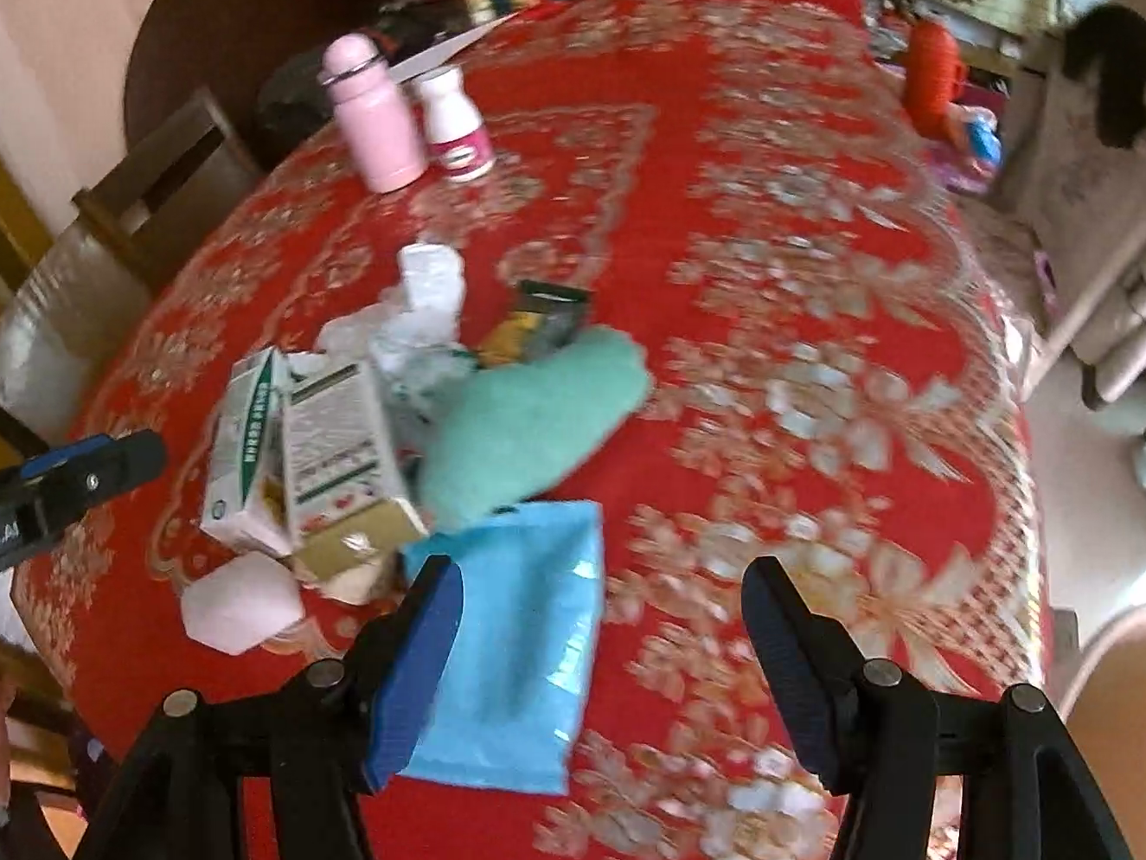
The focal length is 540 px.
Operator: How distant is the soft teal cloth at <519, 424> from the white foam block at <245, 600>? Answer in centimeters. A rough figure will do.
Robot: roughly 16 cm
Operator: Does the soft teal cloth at <519, 424> have a width larger than 10 cm? True or false?
Robot: false
Operator: Find the depth of the pink bottle at <374, 119>. Answer in centimeters. A rough figure will do.
Robot: Roughly 40 cm.
Operator: From this vantage point, how far off is the white foam block? Answer in centimeters. A rough figure will do.
Robot: 21 cm, roughly.
Operator: what depth is the soft teal cloth at <519, 424> at
Answer in centimeters. A rough figure will do.
Robot: Depth: 22 cm.
